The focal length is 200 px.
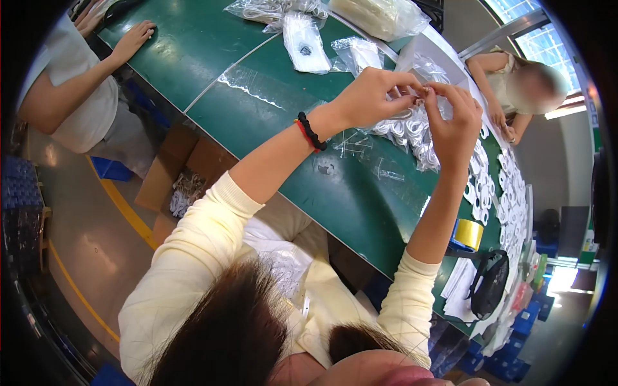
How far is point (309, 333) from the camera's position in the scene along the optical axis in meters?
0.216

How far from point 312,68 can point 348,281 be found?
3.935 feet

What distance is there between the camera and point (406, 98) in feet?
0.696

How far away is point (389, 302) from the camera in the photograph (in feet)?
0.947

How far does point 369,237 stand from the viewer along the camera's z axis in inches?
14.13

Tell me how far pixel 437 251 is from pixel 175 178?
3.275ft

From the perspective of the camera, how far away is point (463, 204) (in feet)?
1.428

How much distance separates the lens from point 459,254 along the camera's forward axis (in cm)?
41.0

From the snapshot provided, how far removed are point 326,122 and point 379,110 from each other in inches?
2.70

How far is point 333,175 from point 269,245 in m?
0.250

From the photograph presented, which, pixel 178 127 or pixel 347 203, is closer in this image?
pixel 347 203

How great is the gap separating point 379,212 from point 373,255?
0.276 feet

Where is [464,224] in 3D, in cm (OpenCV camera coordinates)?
(35.4, 5.9, 33.4)

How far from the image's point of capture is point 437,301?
16.33 inches

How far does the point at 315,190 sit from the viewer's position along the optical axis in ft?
1.103

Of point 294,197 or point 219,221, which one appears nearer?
point 219,221

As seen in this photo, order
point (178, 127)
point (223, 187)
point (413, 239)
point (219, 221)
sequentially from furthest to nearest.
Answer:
point (178, 127)
point (413, 239)
point (223, 187)
point (219, 221)

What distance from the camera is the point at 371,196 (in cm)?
36.3

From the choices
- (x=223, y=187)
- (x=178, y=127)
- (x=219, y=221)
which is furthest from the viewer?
(x=178, y=127)

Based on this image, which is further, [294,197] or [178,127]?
[178,127]

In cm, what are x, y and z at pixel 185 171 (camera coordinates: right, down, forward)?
(-61.9, -13.9, 87.1)

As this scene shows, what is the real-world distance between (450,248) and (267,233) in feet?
1.584

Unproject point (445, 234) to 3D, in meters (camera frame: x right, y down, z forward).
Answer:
(0.224, 0.059, 0.256)
